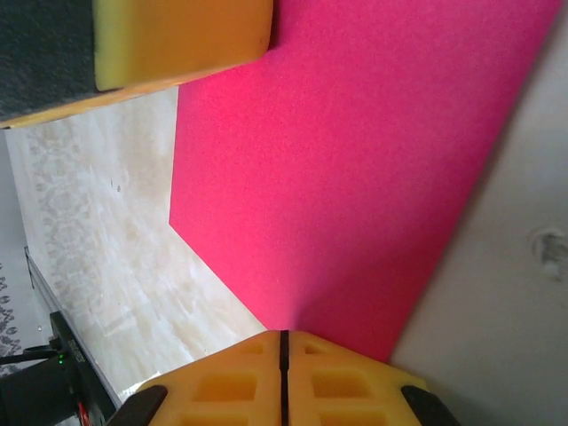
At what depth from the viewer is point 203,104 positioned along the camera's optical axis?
10.5cm

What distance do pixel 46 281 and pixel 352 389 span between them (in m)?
0.50

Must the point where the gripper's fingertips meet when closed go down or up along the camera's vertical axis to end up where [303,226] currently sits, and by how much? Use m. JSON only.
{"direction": "up", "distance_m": 0.033}

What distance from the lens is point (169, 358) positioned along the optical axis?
0.561 ft

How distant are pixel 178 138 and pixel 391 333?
0.09m

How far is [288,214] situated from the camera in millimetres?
88

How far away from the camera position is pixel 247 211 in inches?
3.93

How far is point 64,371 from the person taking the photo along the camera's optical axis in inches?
13.33

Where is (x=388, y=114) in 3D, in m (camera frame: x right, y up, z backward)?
(0.019, 0.019, -0.063)

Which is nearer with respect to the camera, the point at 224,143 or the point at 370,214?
the point at 370,214

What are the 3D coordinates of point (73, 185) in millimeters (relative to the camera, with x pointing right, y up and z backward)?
(-150, 23, -246)

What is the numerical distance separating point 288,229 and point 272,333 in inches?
1.03

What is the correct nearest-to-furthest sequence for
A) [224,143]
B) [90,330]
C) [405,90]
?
[405,90] < [224,143] < [90,330]

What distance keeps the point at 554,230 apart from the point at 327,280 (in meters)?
0.04

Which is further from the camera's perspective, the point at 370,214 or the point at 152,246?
the point at 152,246

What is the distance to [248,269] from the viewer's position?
0.345 ft

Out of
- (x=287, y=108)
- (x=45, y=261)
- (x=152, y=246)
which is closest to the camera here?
(x=287, y=108)

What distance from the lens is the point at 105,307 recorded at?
0.806ft

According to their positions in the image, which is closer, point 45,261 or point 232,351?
point 232,351

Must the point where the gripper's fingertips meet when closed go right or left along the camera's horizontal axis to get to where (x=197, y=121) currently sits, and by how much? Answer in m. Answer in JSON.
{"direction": "left", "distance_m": 0.028}

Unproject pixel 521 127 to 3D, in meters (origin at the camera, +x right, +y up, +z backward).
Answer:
(0.034, 0.013, -0.049)

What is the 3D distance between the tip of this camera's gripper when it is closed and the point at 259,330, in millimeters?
17

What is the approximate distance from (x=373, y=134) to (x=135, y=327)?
19.0cm

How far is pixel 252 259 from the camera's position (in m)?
0.10

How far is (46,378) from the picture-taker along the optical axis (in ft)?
1.08

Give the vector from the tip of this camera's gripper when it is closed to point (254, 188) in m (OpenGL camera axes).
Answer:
(-0.009, 0.043, -0.002)

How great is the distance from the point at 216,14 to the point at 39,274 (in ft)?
1.81
